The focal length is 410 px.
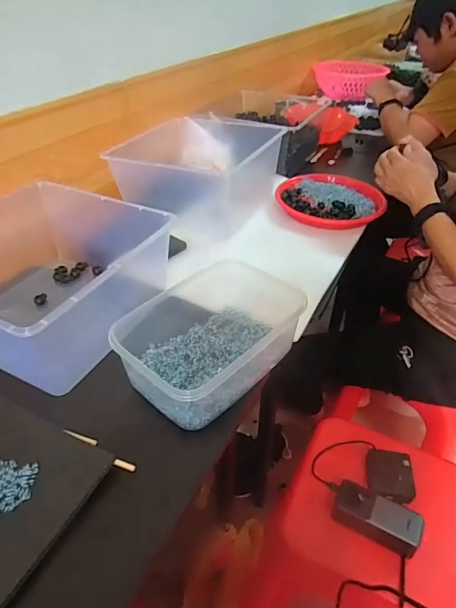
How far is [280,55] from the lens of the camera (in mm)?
1493

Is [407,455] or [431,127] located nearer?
[407,455]

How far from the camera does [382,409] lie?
1.31 metres

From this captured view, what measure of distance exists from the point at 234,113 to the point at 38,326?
1047mm

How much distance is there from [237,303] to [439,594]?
0.53 metres

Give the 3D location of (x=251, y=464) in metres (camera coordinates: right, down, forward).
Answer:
(0.071, 0.478, 1.221)

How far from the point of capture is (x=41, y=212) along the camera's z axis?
749 mm

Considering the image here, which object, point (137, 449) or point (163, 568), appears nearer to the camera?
point (137, 449)

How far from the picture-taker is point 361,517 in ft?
2.11

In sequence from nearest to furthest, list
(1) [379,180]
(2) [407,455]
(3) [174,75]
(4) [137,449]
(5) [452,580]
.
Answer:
(4) [137,449] < (5) [452,580] < (2) [407,455] < (1) [379,180] < (3) [174,75]

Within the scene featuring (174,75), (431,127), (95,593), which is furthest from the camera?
(431,127)

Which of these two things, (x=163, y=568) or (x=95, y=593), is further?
(x=163, y=568)

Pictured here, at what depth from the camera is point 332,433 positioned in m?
0.83

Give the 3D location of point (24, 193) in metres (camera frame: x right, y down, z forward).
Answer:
(-0.356, -0.193, 0.717)

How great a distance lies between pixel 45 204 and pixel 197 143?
1.485 ft

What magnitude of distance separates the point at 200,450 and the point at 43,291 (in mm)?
389

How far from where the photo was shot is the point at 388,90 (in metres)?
1.41

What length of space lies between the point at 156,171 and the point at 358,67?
150.2cm

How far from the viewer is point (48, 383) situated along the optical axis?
1.815ft

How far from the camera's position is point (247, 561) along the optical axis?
87.2 centimetres

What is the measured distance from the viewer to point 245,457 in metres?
1.23

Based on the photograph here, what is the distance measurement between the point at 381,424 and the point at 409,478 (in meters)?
0.62

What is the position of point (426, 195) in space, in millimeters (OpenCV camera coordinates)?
(373, -204, 769)
